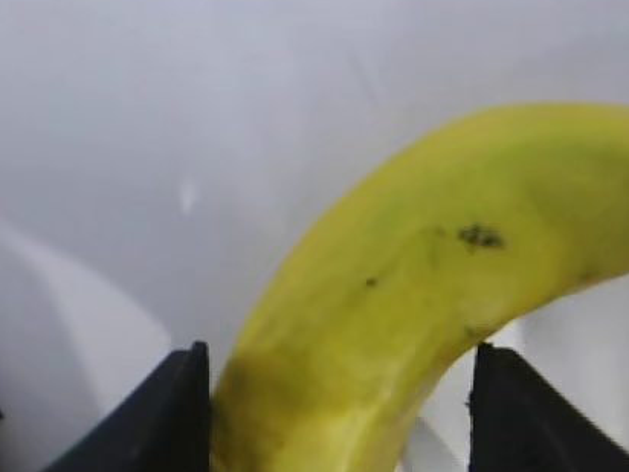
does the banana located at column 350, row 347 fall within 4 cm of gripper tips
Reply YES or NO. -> YES
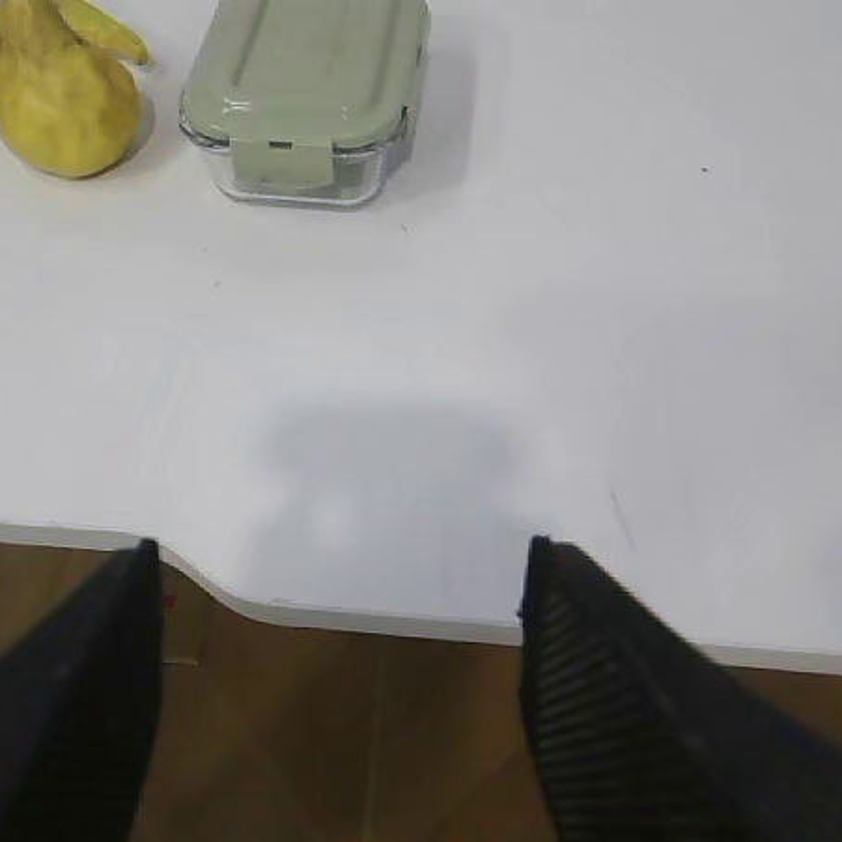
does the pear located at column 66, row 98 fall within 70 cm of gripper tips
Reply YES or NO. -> YES
